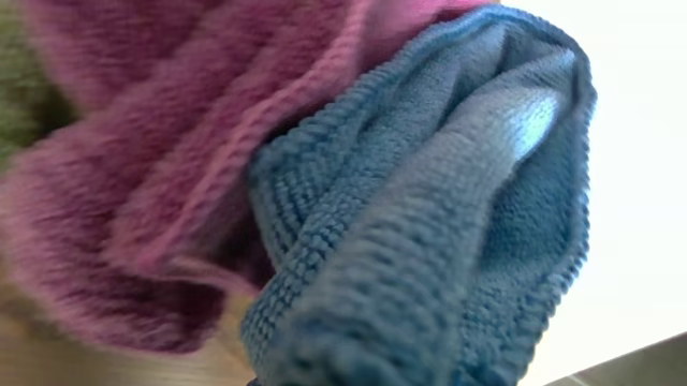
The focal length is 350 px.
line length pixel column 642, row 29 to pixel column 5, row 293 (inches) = 16.5
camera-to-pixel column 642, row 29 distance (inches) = 11.1
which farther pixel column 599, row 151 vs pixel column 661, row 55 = pixel column 599, row 151
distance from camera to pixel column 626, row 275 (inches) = 21.7
